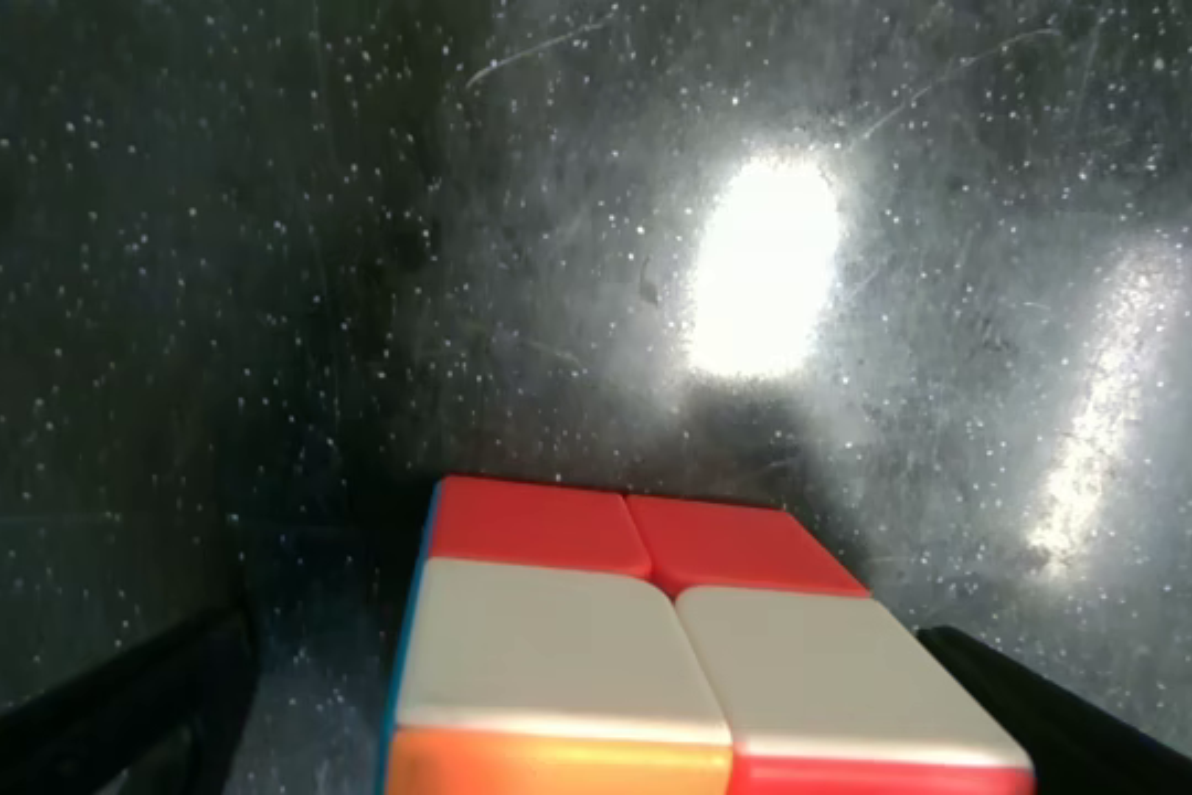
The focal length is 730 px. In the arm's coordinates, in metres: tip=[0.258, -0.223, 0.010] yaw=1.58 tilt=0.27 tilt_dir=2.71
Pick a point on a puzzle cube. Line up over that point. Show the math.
Puzzle cube: at (645, 630)
Spot straight below the gripper: (583, 595)
Gap right in the picture ≈ 0.002 m
Gap up in the picture ≈ 0.017 m (as if seen from straight overhead; perspective puts the point's pixel below the landing spot)
Picture right, in the arm's axes = (cos(yaw), sin(yaw)) = (cos(1.58), sin(1.58)) = (-0.009, 1.000)
Picture up, in the arm's axes = (-sin(yaw), cos(yaw)) = (-1.000, -0.009)
Move = gap right × picture right + gap up × picture up = 0.002 × (-0.009, 1.000) + 0.017 × (-1.000, -0.009) = (-0.017, 0.002) m
Target = tip + move = (0.258, -0.223) + (-0.017, 0.002) = (0.241, -0.221) m
Length of the move = √((-0.017)² + 0.002²) = 0.017 m
Lined up to begin with (within 0.02 m)? 0.017 < 0.02, so yes
